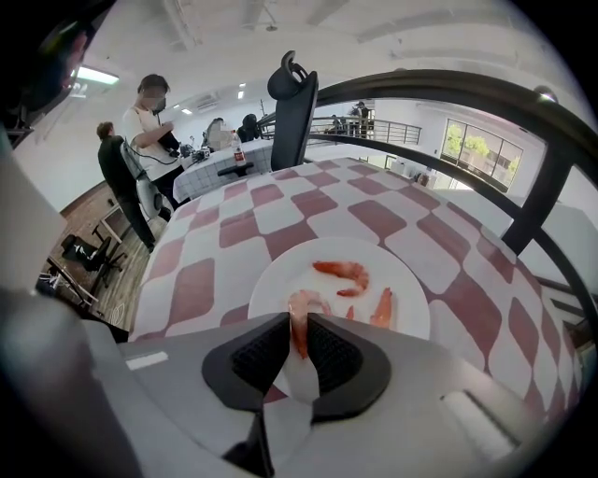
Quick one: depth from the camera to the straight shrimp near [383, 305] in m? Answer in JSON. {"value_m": 0.101}
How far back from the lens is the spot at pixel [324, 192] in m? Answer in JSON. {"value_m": 0.261}
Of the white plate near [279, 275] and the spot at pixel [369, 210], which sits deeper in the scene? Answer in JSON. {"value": "spot at pixel [369, 210]"}
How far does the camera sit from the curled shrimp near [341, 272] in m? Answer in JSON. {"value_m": 0.130}
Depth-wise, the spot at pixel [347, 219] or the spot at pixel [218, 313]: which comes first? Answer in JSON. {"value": "spot at pixel [218, 313]"}
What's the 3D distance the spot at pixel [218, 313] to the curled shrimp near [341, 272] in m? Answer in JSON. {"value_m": 0.129}
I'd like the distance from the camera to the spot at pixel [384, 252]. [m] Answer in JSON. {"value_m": 0.130}
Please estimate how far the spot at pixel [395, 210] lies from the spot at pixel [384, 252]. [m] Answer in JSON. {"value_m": 0.115}
